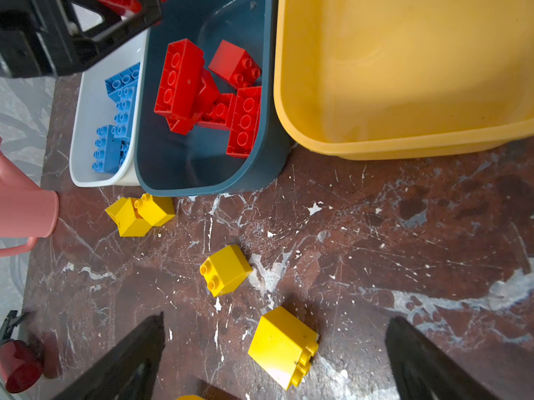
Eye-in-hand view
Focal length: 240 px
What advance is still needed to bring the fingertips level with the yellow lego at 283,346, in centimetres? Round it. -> 5
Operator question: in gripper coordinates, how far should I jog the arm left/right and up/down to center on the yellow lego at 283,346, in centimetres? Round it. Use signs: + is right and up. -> 1, -9
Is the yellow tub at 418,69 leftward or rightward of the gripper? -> right
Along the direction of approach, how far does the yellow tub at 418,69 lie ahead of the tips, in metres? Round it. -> 0.14
